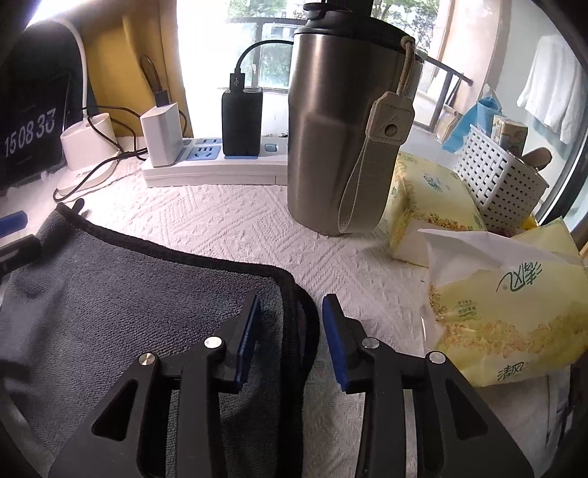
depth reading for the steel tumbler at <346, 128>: 0.115m
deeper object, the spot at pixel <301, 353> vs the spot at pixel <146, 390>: the spot at pixel <301, 353>
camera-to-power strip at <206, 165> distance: 0.203m
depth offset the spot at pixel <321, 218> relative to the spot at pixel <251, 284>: 0.036m
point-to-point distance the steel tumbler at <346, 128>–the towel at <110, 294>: 0.182m
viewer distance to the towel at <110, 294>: 0.114m
